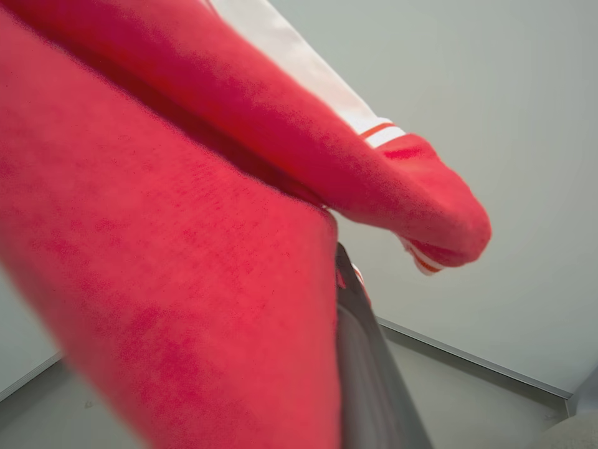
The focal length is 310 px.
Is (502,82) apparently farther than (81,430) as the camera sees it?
No

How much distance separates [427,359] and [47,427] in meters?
0.776

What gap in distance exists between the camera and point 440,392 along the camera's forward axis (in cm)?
63.9

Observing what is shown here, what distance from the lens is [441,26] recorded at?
424 mm

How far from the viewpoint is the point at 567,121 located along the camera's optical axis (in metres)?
0.406

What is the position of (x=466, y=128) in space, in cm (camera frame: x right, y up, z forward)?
(26.8, 15.2, 47.1)

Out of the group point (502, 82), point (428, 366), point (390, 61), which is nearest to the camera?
point (502, 82)

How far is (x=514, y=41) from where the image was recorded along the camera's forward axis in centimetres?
39.4

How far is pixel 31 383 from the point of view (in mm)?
597

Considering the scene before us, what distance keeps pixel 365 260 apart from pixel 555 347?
389mm

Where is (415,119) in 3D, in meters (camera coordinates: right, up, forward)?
(0.195, 0.176, 0.500)

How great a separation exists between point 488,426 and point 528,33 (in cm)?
69.2

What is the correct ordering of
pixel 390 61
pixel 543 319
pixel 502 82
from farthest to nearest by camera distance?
pixel 543 319, pixel 390 61, pixel 502 82

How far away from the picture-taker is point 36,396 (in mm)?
576

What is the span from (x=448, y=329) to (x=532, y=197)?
0.322 meters

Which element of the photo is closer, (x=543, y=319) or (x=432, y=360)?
(x=543, y=319)

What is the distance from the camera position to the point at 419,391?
0.637m

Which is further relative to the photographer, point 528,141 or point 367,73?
point 367,73

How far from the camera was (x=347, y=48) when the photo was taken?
49.9 centimetres

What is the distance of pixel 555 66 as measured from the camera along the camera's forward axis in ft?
1.266

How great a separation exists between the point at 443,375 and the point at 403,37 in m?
0.688

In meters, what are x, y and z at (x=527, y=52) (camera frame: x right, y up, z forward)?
(0.313, 0.236, 0.392)

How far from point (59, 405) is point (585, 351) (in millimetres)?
983
